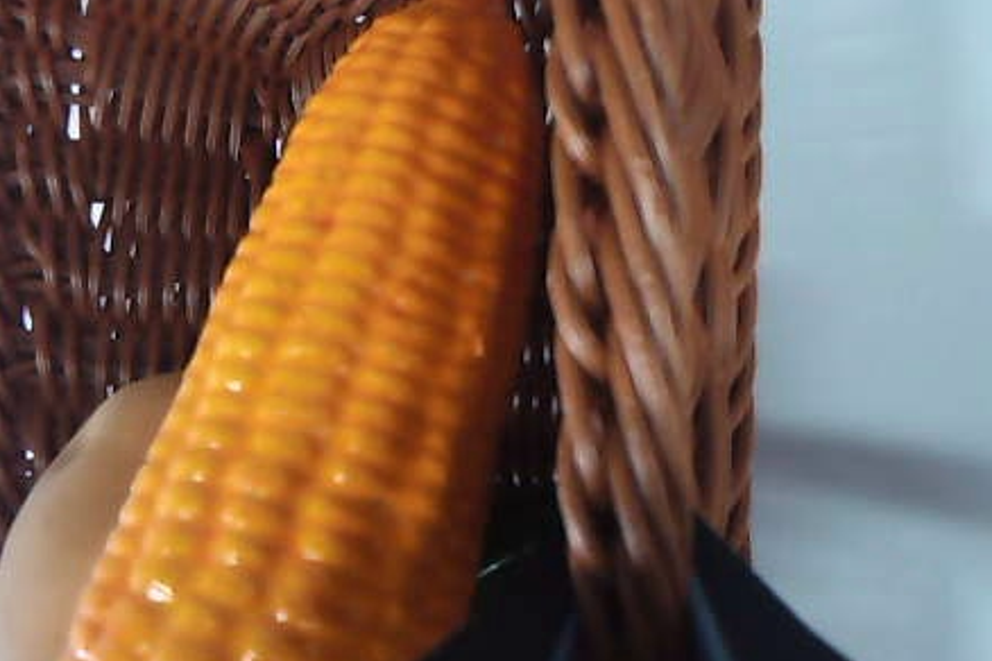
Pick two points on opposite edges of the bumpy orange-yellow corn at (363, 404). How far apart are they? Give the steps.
True size ≈ 4.5 cm
Endpoints: (204, 334), (492, 462)
Size in pixels = sqrt((492 - 204)^2 + (462 - 334)^2) = 315 px
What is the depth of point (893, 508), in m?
0.20
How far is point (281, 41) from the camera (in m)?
0.23
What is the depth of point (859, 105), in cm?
21.6
